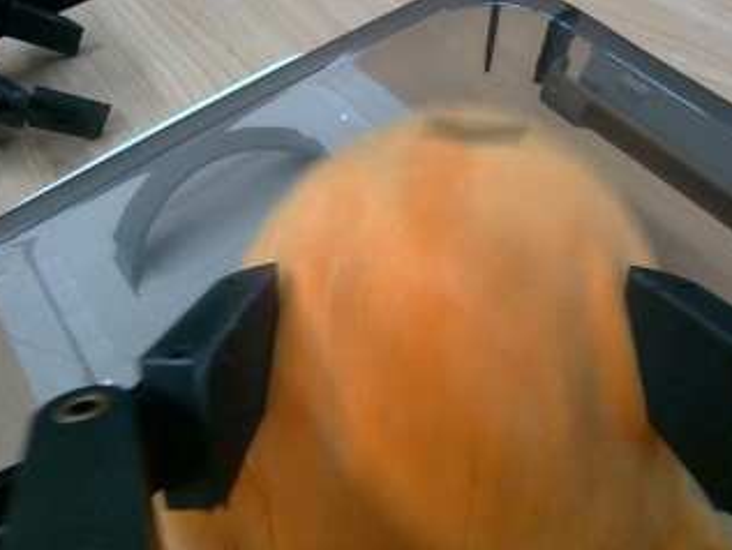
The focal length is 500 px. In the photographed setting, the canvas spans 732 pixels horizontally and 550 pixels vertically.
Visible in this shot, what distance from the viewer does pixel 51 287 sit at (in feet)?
0.887

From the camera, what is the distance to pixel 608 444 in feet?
0.319

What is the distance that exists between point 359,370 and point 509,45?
0.383 feet

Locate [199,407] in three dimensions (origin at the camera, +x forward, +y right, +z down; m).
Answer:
(0.069, -0.022, 0.018)

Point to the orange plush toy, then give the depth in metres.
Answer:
(453,380), 0.108 metres

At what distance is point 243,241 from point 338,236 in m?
0.146

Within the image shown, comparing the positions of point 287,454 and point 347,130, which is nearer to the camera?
point 287,454

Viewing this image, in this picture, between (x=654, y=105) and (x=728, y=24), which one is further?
(x=728, y=24)

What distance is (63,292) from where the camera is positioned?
0.268 meters

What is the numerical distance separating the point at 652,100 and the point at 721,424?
0.096 metres

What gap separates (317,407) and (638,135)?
117mm

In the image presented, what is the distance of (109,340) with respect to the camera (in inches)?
9.91

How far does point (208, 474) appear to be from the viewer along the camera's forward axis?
7.1 cm

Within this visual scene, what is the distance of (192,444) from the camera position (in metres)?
0.070

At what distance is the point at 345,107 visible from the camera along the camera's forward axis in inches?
12.29

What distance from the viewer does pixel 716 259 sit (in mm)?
238

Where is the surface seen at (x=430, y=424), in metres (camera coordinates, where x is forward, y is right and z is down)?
(0.103, 0.014, 0.031)

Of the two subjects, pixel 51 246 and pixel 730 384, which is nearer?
pixel 730 384
